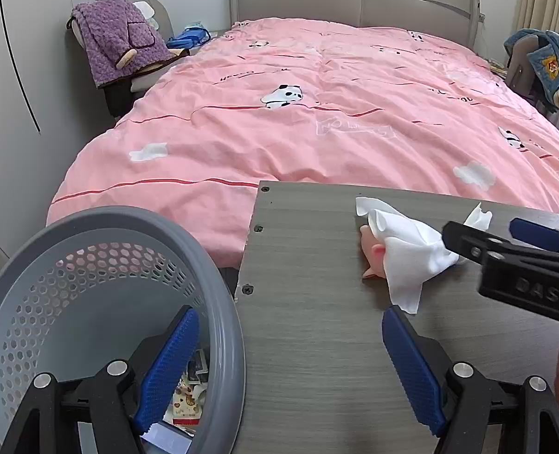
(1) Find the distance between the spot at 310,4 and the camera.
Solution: About 1541 mm from the camera.
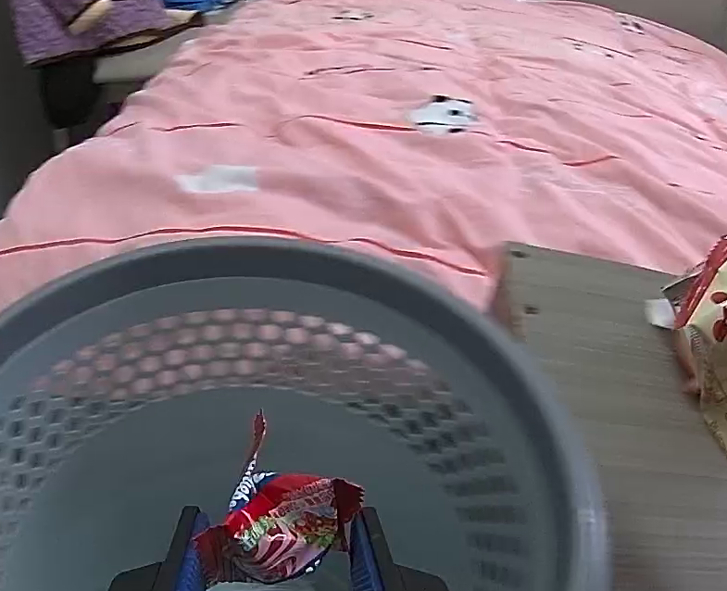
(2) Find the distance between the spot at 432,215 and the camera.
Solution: About 498 mm from the camera.
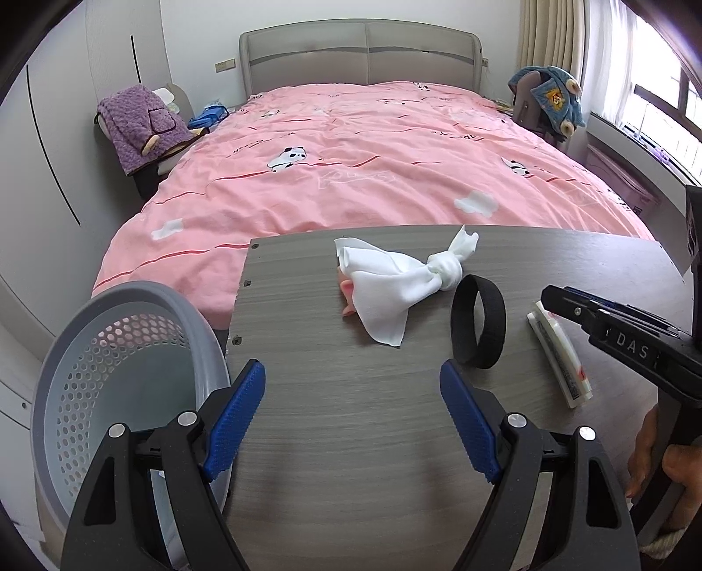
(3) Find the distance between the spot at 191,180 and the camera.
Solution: About 558 mm from the camera.
